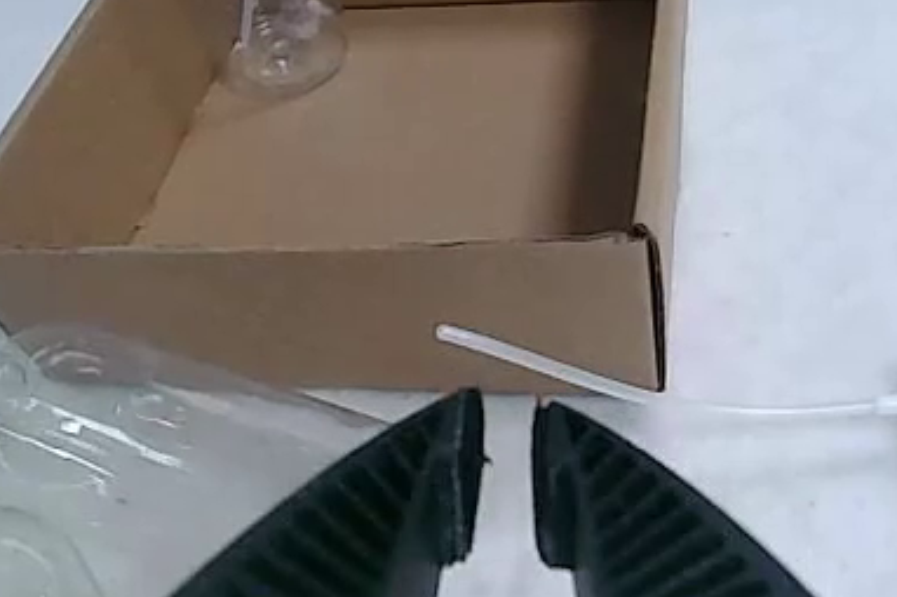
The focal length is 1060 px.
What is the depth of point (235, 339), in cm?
23.2
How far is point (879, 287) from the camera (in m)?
0.248
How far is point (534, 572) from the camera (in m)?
0.213
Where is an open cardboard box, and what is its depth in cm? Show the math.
Location: (320, 309)
Edges: (22, 104), (680, 119)
Size in pixels = sqrt((680 - 22)**2 + (119 - 104)**2) = 658 px
Actual size ~ 14.7 cm
Distance from the camera = focal length * actual size / size in pixels = 1060 * 14.7 / 658 = 23.7 cm
